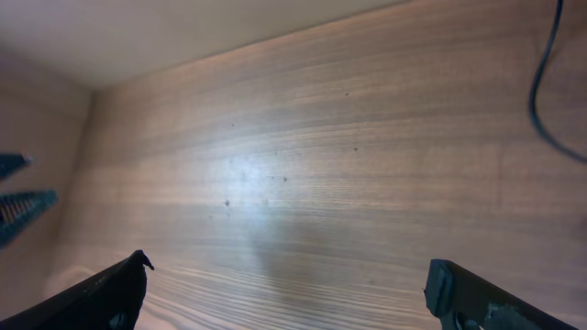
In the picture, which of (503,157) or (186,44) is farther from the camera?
(186,44)

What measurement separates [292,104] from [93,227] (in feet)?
2.123

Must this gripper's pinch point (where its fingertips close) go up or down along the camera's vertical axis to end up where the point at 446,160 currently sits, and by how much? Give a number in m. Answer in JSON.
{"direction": "up", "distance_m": 0.040}

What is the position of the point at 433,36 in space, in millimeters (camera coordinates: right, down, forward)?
(247, -221, 510)

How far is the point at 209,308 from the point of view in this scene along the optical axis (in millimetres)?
572

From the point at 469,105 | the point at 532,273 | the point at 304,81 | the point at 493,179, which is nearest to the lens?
the point at 532,273

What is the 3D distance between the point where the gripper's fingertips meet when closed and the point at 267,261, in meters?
0.471

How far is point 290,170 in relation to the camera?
571 millimetres

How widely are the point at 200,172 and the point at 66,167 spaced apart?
54.2cm

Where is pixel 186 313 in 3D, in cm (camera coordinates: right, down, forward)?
(-20.9, 30.0, 59.4)

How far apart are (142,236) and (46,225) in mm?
387

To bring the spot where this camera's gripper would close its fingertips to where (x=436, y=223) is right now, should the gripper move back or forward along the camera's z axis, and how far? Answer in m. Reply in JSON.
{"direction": "forward", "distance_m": 0.341}

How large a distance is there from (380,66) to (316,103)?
133 mm

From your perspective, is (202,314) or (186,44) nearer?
(202,314)

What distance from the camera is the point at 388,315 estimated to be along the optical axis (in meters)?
0.432

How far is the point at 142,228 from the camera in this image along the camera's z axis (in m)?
0.713

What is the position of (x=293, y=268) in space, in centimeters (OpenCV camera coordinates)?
(0.6, 18.1, 51.6)

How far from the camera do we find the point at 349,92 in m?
0.556

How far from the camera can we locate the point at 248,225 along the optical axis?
58.1cm

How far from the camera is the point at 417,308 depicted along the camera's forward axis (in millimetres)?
418

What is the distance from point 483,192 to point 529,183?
5.5cm

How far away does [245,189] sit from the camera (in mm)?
607

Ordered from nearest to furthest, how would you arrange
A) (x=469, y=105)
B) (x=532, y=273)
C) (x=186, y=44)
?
(x=532, y=273) < (x=469, y=105) < (x=186, y=44)

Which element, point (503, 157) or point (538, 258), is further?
point (503, 157)

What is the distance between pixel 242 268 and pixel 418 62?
488 mm

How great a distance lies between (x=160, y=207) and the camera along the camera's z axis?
2.310 feet

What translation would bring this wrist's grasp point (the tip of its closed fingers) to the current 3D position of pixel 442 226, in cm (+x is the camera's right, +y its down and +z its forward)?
(22.1, 5.6, 33.5)
